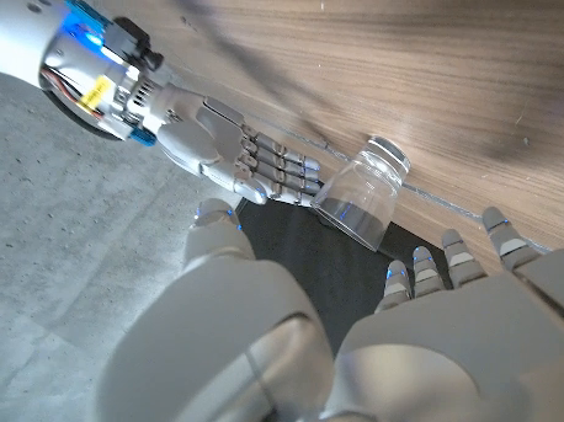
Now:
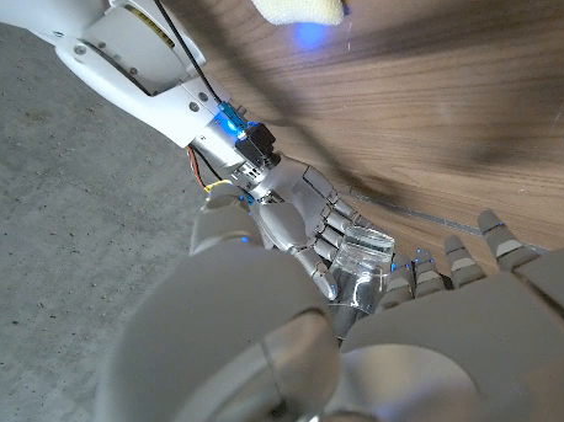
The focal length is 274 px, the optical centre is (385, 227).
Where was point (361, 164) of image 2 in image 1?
[337, 123]
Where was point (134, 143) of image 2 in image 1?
hidden
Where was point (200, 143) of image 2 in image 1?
moved
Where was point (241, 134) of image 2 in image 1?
moved
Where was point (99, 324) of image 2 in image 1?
[62, 255]
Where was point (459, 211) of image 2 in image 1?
[430, 183]
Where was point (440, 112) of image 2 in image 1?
[413, 92]
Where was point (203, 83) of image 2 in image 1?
moved
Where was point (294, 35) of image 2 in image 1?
out of view
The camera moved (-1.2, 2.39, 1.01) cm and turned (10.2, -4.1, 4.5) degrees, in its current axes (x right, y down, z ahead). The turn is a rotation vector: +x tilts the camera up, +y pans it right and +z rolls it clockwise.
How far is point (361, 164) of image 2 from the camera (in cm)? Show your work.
In image 1: (337, 123)
Lens distortion: small, but non-square pixels can throw off triangulation
Depth ≈ 38.0 cm
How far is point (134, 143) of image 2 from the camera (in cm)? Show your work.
In image 1: hidden, so can't triangulate
Depth ≈ 72.3 cm
